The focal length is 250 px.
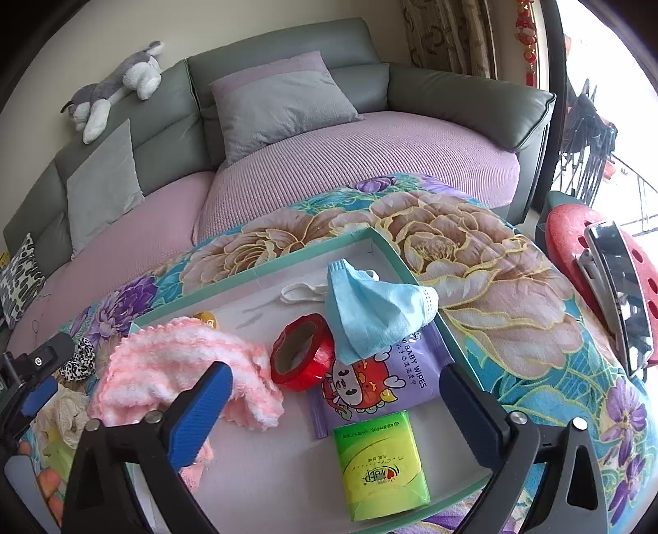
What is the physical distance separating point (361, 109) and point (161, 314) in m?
0.941

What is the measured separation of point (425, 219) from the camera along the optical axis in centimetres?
27.4

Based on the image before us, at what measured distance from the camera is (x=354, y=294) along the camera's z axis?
0.160 metres

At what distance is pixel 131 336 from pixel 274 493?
165 mm

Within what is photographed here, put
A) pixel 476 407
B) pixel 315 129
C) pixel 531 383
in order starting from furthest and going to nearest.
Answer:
pixel 315 129, pixel 531 383, pixel 476 407

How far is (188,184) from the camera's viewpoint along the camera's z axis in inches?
25.41

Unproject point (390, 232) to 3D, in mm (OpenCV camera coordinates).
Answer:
(64, -64, 273)

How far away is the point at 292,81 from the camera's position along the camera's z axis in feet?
1.861

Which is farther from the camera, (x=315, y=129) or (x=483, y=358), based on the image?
(x=315, y=129)

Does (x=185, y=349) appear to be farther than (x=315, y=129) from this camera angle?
No

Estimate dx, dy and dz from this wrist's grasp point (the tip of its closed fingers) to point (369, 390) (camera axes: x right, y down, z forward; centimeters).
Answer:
(2.1, 2.6, 2.0)

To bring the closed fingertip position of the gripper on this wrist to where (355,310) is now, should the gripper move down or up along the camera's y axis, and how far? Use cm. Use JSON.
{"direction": "up", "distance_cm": 2.4}

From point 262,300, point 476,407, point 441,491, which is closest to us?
point 476,407

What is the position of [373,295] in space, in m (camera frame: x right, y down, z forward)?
(0.024, 0.003, 0.155)

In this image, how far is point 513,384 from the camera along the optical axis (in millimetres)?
140

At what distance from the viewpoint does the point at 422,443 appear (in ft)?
0.452

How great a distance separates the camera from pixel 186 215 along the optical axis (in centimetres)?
50.3

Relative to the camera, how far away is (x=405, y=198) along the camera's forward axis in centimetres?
31.2

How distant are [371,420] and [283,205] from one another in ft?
1.177

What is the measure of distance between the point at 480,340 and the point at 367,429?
10.8 centimetres

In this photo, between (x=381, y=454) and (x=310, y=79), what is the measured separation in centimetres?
88.5

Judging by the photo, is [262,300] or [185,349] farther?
[262,300]

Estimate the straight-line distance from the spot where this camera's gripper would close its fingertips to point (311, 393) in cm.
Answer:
5.7

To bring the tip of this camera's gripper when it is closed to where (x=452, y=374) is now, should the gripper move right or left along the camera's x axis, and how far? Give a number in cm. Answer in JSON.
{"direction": "right", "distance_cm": 4.8}

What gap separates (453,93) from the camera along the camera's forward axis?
55.2 centimetres

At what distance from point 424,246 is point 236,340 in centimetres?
19.7

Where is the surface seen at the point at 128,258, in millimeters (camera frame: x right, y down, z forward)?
(-433, -68, 404)
